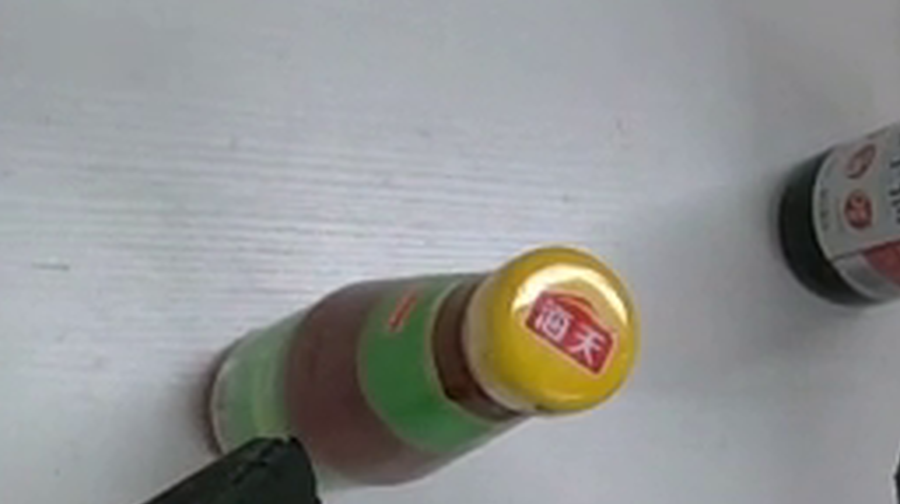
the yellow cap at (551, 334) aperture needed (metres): 0.034
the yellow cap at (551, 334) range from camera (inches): 10.4
